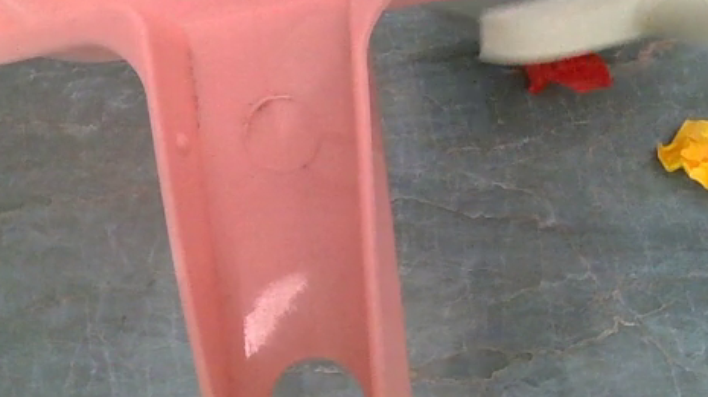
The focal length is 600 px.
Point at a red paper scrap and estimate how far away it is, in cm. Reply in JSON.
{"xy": [567, 73], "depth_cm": 36.7}
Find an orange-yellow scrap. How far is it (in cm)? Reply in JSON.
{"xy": [704, 154], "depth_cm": 35.5}
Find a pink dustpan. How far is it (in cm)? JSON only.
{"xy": [276, 145], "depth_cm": 7.7}
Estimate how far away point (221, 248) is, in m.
0.079
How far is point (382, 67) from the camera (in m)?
0.379
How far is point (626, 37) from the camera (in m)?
0.299
